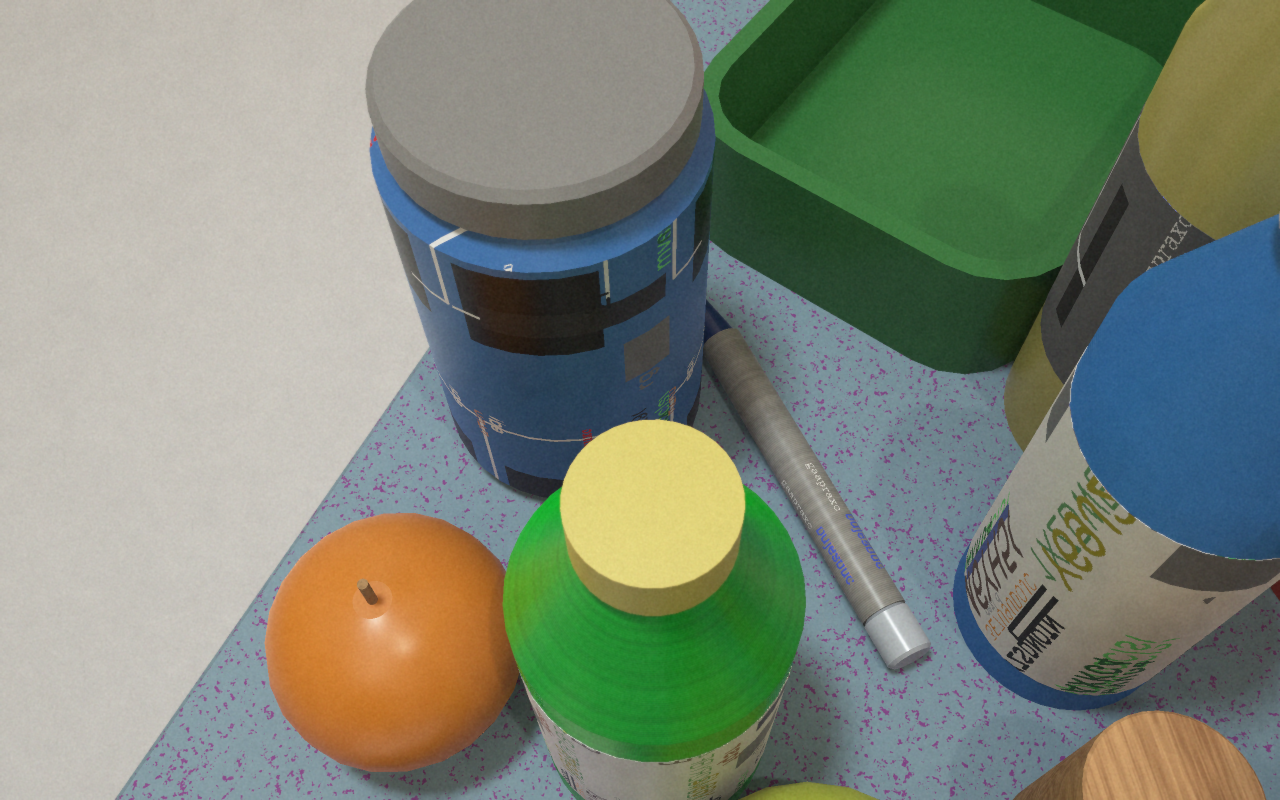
the jar at (549,215) vs the marker at (814,496) nearer:
The jar
the bottle at (654,618) depth from viewpoint:
0.20 m
depth of point (1178,482):
0.20 m
real distance point (1022,84) to the jar at (549,215):
0.26 m
point (1076,515) compared to point (1002,785), nearer:
Point (1076,515)
depth of point (828,595):
0.32 m
camera depth of point (506,710):
0.31 m
line length the marker at (814,496) to the bottle at (654,618):
0.14 m
